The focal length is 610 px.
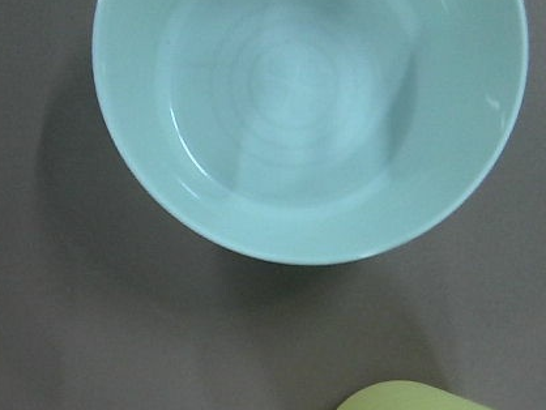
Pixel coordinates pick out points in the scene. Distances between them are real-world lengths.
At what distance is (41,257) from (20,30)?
0.250ft

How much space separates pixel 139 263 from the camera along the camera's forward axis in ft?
0.665

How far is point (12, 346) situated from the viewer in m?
0.198

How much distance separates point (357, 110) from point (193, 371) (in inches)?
4.10

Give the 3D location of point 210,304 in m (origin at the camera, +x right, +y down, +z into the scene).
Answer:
(-0.021, 0.034, 0.205)

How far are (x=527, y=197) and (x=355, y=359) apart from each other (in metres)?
0.081

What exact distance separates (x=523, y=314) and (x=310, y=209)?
0.083 metres

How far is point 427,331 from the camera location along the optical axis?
0.211m

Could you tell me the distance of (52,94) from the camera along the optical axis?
0.202 meters

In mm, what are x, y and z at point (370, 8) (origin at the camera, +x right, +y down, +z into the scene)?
(32, -65, 208)

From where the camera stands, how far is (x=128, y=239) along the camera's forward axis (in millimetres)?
203

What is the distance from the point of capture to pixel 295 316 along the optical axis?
0.207 metres

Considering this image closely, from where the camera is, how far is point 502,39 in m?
0.179

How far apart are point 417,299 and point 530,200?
5.2 cm

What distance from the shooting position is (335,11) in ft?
0.684

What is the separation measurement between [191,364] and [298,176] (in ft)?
0.241

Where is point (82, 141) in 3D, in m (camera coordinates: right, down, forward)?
(-0.064, -0.021, 0.203)

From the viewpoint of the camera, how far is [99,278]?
20.1cm
